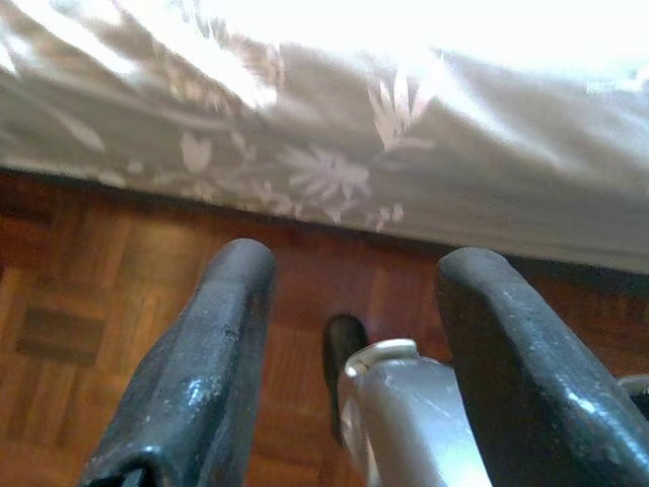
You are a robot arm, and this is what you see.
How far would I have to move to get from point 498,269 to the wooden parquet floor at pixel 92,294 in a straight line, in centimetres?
71.4 cm
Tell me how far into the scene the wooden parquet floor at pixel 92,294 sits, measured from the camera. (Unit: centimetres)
66.1 cm
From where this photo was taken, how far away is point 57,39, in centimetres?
25.4 cm
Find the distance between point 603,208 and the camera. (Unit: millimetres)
297 mm
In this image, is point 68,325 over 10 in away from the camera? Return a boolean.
true
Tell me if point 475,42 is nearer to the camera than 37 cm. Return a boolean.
true
